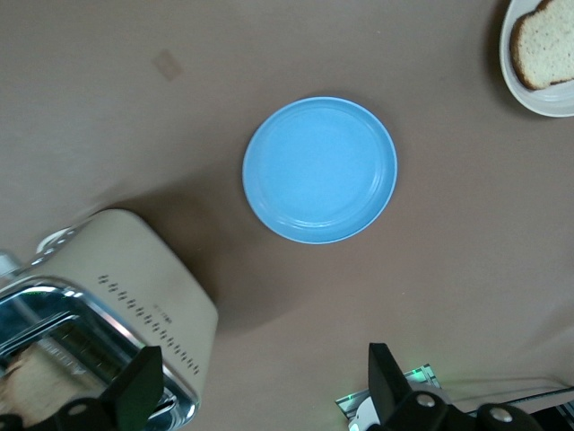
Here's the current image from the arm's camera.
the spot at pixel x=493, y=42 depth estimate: 41 cm
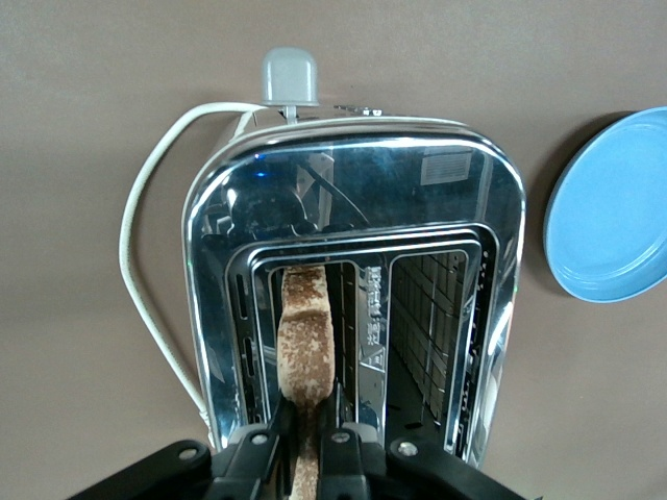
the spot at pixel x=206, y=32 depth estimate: 29 cm
